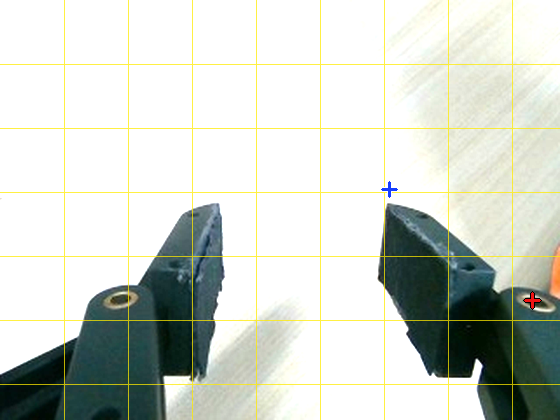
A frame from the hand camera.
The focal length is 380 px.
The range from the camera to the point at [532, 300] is 7.0 cm.
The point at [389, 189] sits 16.3 cm from the camera.
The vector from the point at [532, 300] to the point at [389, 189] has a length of 9.7 cm.
